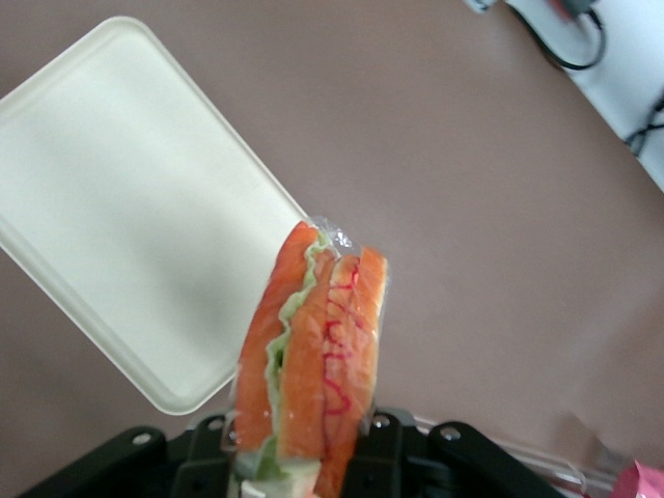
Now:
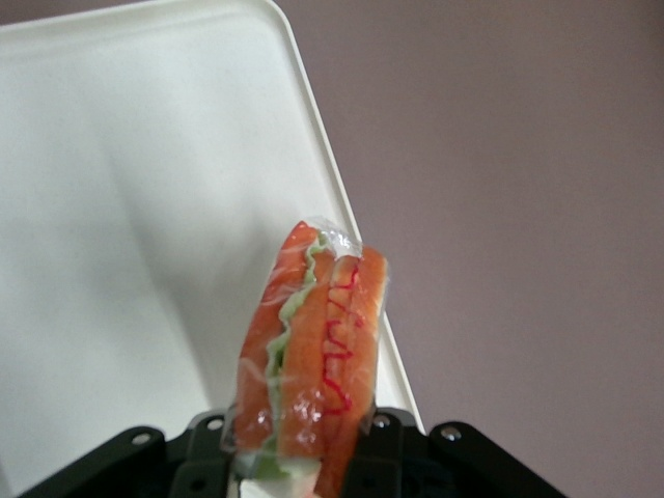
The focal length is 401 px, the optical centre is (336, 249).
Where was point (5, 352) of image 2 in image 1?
[79, 269]
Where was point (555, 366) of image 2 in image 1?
[410, 173]
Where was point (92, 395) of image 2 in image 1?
[131, 278]
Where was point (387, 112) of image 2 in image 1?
[232, 54]
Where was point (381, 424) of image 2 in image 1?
on the gripper
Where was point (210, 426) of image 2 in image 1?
on the gripper
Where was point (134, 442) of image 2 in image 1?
on the gripper
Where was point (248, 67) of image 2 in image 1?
[137, 64]
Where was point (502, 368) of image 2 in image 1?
[371, 187]
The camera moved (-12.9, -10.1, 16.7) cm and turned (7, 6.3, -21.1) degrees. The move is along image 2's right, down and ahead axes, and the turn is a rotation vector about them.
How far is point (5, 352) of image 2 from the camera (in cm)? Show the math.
Same point in image 1: (79, 269)
Lens distortion: small
With the camera's turn undone = (79, 269) rotated by (-7, -6.3, 21.1) degrees = (15, 211)
Disparity in y = 211 - 352 = -141 px
Pixels from centre = 211 - 249 = -38 px
Depth = (focal length * move down - pixels from centre * move ahead) / disparity = (401 * (-10.1) - (-38) * 16.7) / (-141) = (-4050.1 - (-634.6)) / (-141) = -3415.5 / (-141) = 24.2 cm
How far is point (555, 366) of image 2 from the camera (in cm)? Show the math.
Same point in image 1: (410, 173)
Lens distortion: small
With the camera's turn undone = (410, 173) rotated by (-7, -6.3, 21.1) degrees = (378, 245)
Disparity in x = 378 - 555 = -177 px
Pixels from centre = 378 - 336 = 42 px
Depth = (focal length * move right - pixels from centre * move ahead) / disparity = (401 * (-12.9) - 42 * 16.7) / (-177) = (-5172.9 - 701.4) / (-177) = -5874.3 / (-177) = 33.2 cm
